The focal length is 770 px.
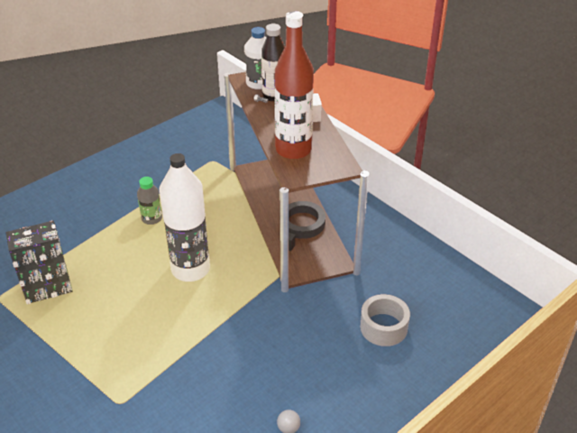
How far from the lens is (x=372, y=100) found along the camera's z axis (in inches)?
105.71

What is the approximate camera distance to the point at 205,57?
3812mm

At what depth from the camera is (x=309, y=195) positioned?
75.51 inches

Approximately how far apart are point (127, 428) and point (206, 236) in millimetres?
438

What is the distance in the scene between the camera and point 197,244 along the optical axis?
164.4 centimetres

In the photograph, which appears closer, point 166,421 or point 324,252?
point 166,421

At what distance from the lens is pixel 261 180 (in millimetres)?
1961

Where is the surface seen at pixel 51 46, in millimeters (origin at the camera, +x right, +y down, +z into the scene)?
(-1177, -845, 3819)

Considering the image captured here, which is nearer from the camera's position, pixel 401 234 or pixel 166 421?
pixel 166 421

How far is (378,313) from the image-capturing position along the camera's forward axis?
1.637 metres

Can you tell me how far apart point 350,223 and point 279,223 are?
0.566 feet

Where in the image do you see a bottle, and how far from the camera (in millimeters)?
(294, 94), 1474 millimeters

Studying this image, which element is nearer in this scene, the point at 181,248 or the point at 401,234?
the point at 181,248

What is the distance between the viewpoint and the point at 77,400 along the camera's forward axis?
147.7cm

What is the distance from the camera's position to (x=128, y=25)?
3.879 meters

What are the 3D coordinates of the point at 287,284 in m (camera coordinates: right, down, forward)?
(-0.003, 0.148, 1.672)

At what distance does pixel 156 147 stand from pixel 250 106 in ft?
1.502

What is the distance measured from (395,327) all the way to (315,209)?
40.5cm
